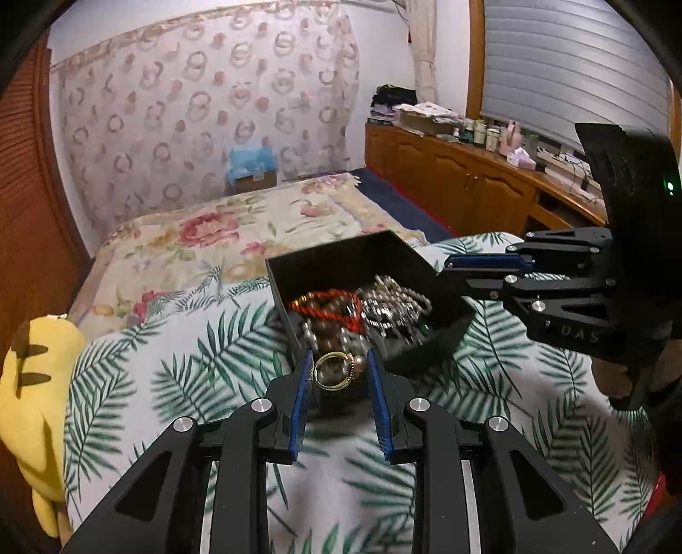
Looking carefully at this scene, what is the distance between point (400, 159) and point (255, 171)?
3.440 feet

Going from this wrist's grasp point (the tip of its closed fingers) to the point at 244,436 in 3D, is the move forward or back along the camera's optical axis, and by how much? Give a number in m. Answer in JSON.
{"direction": "back", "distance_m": 0.066}

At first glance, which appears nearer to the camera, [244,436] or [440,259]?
[244,436]

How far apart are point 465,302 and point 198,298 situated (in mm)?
586

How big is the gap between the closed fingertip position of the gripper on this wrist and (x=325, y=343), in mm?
46

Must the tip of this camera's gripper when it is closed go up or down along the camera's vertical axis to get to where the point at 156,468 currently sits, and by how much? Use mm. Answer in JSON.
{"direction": "down", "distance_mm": 16}

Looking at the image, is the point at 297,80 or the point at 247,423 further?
the point at 297,80

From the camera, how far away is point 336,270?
0.825ft

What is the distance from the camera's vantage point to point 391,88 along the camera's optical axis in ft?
5.222

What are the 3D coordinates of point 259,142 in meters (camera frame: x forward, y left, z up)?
(1.670, 0.603, 1.102)

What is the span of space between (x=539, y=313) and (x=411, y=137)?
1.838 metres

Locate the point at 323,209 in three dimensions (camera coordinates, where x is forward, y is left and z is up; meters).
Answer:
(1.065, 0.073, 0.341)

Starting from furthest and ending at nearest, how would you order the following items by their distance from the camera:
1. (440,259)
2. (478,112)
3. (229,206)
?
(478,112), (229,206), (440,259)

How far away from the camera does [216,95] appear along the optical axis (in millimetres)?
1285

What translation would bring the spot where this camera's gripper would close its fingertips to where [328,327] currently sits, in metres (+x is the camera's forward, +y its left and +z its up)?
(0.049, 0.008, 0.009)

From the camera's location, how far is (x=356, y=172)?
138.4 cm

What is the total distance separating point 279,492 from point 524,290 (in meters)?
0.190

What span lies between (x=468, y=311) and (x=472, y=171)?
4.613ft

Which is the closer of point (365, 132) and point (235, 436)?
point (235, 436)

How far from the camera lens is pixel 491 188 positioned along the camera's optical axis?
115.6cm

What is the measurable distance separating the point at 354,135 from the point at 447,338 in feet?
7.287

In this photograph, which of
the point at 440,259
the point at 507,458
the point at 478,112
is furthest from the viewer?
the point at 478,112

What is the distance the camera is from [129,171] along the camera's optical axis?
4.141 ft

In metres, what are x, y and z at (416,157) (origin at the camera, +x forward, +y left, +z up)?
(1.579, -0.517, 0.907)

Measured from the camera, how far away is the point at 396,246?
251mm

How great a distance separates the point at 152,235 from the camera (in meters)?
0.903

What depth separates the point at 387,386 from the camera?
9.1 cm
